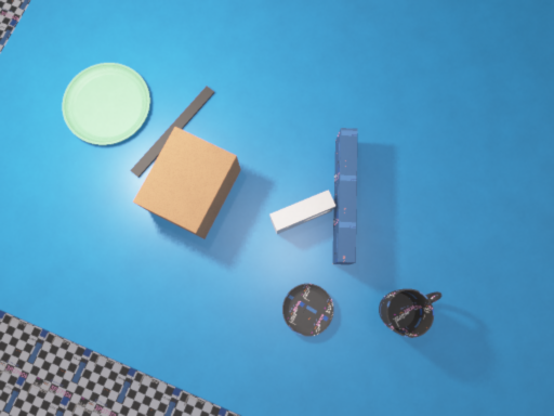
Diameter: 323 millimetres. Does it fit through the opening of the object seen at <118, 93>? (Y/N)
N.
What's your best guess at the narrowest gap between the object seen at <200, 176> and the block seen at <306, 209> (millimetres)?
Around 98 millimetres.
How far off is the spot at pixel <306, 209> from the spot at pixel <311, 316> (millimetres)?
Around 205 millimetres.
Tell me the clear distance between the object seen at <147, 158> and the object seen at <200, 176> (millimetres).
Around 27 millimetres.
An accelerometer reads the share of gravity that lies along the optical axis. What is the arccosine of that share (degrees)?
Around 11 degrees.
